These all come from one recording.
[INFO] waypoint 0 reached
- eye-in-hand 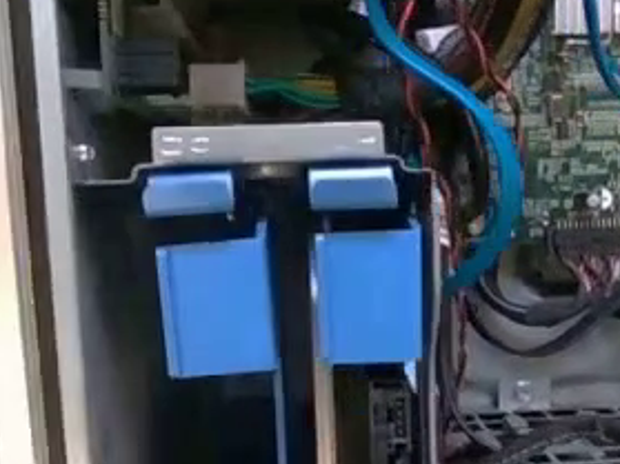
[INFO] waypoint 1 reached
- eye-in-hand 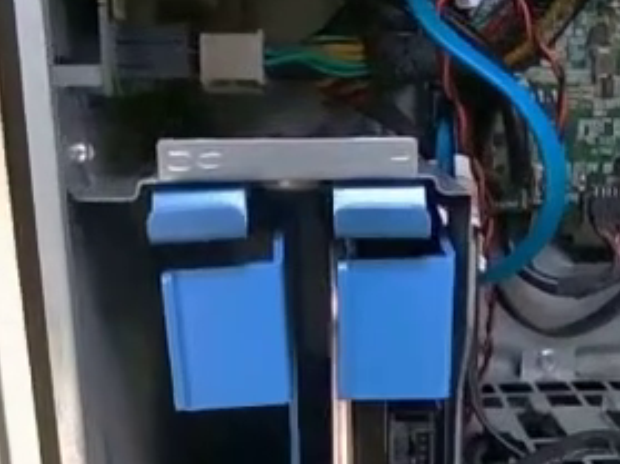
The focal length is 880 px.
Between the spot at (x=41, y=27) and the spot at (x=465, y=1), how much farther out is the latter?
Looks like 10.7 cm.
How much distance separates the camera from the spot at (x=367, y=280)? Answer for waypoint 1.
Approximately 15.5 cm.
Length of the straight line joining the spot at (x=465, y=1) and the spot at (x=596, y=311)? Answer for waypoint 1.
Straight line: 12.4 cm.
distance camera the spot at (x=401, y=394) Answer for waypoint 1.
15.8 cm.
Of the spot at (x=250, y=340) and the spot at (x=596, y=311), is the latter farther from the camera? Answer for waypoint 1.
yes
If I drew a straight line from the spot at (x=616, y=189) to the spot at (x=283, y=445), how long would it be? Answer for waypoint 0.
About 16.7 cm, straight-line.
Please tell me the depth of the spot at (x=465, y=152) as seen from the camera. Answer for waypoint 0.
About 24.9 cm from the camera.
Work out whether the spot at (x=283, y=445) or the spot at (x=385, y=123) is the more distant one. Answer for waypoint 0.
the spot at (x=385, y=123)
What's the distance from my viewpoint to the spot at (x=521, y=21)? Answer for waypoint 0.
24.8 cm.
